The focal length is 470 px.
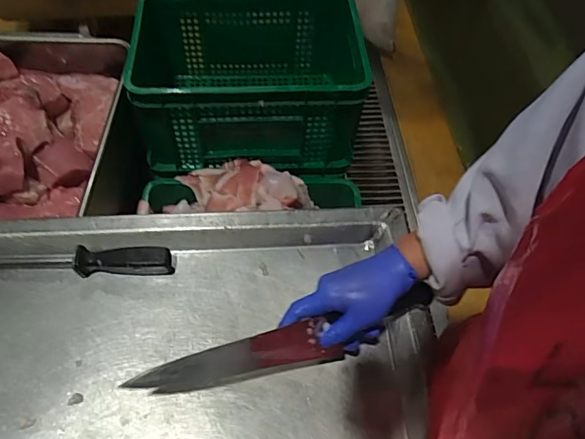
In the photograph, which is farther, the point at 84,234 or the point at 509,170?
the point at 84,234

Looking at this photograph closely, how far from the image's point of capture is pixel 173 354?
0.571 m

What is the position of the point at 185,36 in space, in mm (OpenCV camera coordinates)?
(-276, -470, 1194)

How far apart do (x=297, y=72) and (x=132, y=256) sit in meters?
0.931

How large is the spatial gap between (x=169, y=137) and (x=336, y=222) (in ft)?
1.814

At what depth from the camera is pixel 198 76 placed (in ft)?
4.237

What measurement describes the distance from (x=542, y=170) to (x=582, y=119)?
0.216 feet

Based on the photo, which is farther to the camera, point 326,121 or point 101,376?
point 326,121

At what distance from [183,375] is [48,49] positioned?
3.158 ft

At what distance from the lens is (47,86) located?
3.514 ft

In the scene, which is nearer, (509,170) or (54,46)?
(509,170)

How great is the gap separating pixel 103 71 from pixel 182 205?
0.408m

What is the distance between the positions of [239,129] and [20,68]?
1.803ft

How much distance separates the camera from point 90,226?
0.623m

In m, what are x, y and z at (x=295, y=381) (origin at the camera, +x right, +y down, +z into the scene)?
(0.004, 0.194, 0.564)

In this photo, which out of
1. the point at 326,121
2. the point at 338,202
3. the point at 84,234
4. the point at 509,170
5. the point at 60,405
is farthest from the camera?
the point at 338,202

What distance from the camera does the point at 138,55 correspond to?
1.177 m

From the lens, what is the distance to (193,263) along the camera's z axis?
2.075 feet

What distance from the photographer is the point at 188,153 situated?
1.099 meters

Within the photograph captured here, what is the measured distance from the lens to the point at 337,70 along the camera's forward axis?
4.548ft

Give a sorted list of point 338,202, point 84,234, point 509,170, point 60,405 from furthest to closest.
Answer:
1. point 338,202
2. point 84,234
3. point 60,405
4. point 509,170

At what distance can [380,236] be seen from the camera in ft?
2.165

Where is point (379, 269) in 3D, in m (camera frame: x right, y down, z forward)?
(0.096, 0.055, 0.522)
